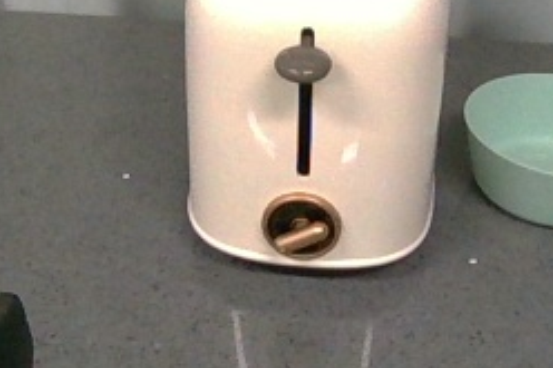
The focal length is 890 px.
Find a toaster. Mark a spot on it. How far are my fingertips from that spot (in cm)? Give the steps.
Where the fingertips would meet: at (376, 332), depth ≈ 10.2 cm
Toaster: at (315, 54), depth ≈ 38.1 cm
Ahead = object depth - fingertip depth = 38.1 - 10.2 = 27.9 cm
Right of the fingertips ≈ -0.1 cm
Down from the fingertips ≈ -6.0 cm
Straight-line distance = √(ahead² + right² + down²) = √(27.9² + (-0.1)² + (-6.0)²) = 28.5 cm
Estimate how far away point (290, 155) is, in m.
0.424
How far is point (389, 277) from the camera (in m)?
0.481
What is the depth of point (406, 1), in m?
0.398
